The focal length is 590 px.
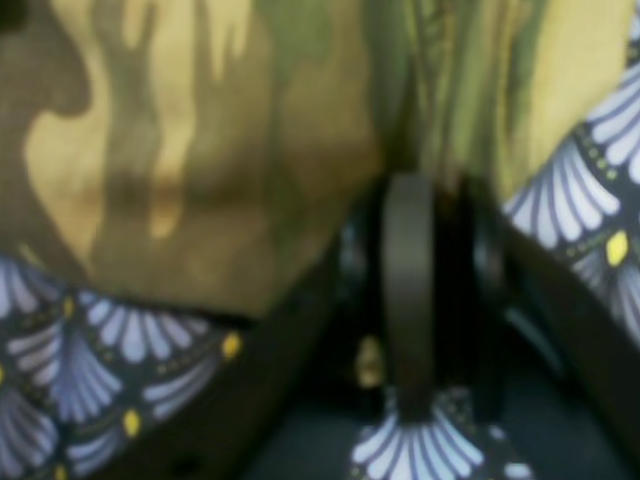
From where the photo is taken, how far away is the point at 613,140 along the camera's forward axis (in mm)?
107

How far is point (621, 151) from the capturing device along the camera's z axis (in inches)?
4.21

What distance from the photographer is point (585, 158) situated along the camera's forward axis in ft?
0.356

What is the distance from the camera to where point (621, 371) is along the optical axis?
63 millimetres

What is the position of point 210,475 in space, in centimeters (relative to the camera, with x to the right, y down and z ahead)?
(-1.0, 2.3, 5.9)

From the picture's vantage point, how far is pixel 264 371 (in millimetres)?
74

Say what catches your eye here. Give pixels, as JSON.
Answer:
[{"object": "T-shirt", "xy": [130, 90]}]

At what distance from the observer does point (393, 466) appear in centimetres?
12.8

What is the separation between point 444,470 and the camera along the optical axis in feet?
0.410

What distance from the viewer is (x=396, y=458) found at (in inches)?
5.04
